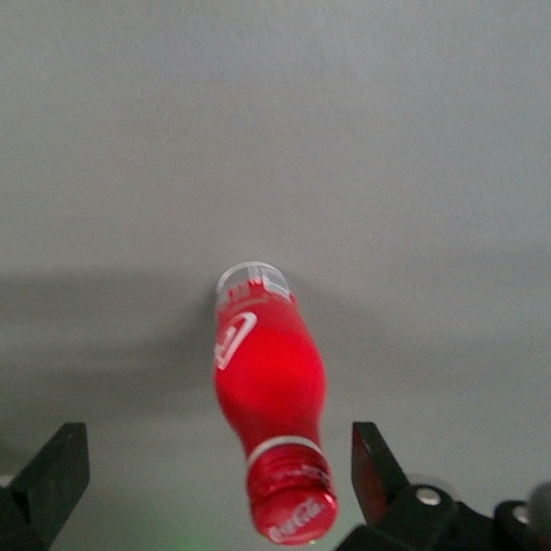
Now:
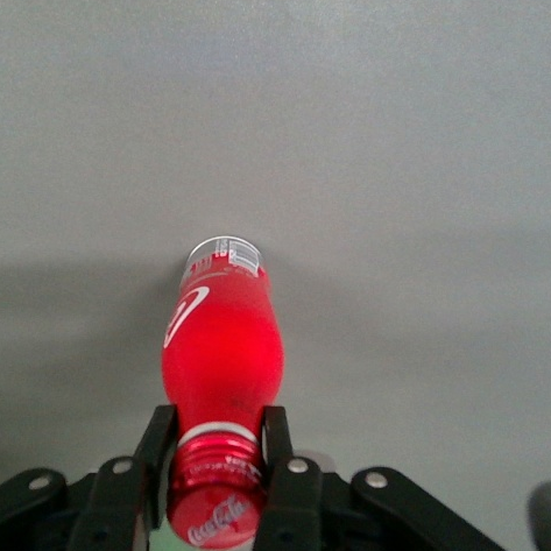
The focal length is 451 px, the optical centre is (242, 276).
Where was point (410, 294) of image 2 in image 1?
[424, 312]
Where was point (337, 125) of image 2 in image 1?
[355, 158]
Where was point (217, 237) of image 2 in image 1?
[246, 262]
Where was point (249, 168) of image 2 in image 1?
[275, 198]
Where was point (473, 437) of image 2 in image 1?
[485, 447]
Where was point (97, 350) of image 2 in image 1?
[134, 362]
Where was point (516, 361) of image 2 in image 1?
[526, 375]
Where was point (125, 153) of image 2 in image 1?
[163, 185]
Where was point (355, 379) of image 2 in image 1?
[372, 391]
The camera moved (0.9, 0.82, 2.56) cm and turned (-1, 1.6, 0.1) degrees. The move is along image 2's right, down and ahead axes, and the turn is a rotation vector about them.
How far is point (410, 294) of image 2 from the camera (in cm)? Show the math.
Same point in image 1: (424, 312)
Lens distortion: small
With the camera's turn undone = (424, 312) rotated by (1, -1.6, -0.1) degrees = (409, 303)
Parallax in y = 303 − 294 = 9 px, too small to triangulate
Depth by eye ≈ 30.1 cm
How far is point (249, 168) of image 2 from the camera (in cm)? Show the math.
Same point in image 1: (275, 198)
Lens distortion: small
With the camera's turn undone = (275, 198) rotated by (1, -1.6, -0.1) degrees = (262, 190)
Parallax in y = 190 − 168 = 22 px
Pixels from centre = 190 − 276 = -86 px
Depth = (focal length × move down − pixels from centre × move ahead) ÷ parallax = (451 × 0.82 − (-86) × 2.56) ÷ 22 = (369.82 − (-220.16)) ÷ 22 = 589.98 ÷ 22 = 26.8 cm
